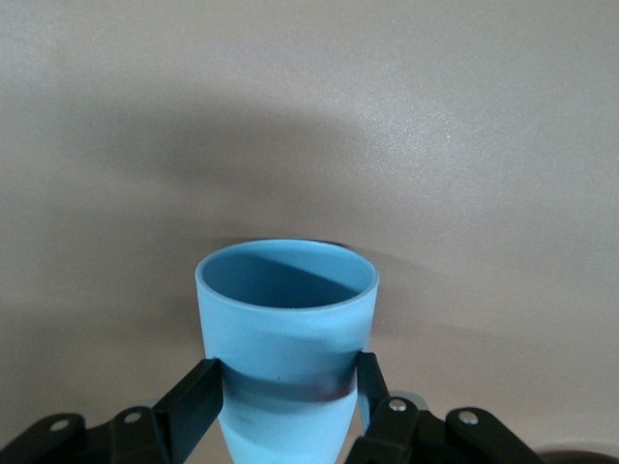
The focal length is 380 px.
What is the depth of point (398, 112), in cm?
17.7
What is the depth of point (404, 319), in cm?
20.2
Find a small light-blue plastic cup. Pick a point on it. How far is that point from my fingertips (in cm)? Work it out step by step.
Where the fingertips would meet: at (287, 369), depth ≈ 16.4 cm
Small light-blue plastic cup: at (258, 321), depth ≈ 12.9 cm
Ahead = object depth - fingertip depth = 12.9 - 16.4 = -3.5 cm
Right of the fingertips ≈ -0.8 cm
Down from the fingertips ≈ -2.9 cm
Distance = √(ahead² + right² + down²) = √((-3.5)² + (-0.8)² + (-2.9)²) = 4.6 cm
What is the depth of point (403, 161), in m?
0.182
